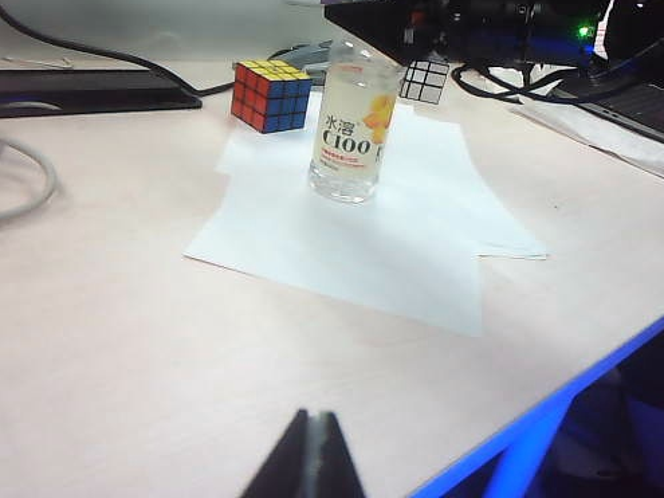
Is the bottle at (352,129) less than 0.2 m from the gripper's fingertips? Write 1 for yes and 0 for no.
0

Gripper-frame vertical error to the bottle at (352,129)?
0.129 m down

